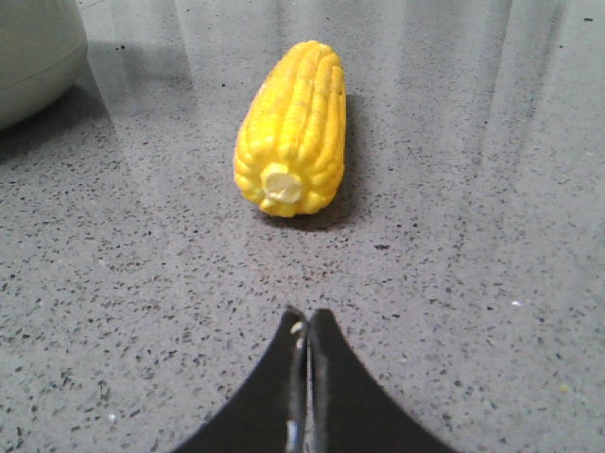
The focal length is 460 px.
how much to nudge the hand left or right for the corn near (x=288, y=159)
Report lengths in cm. left by 0.7
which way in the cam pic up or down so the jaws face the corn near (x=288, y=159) up
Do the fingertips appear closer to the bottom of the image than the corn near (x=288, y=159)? yes
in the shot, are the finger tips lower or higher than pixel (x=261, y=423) higher
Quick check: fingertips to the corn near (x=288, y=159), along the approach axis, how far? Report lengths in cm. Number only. 9.0
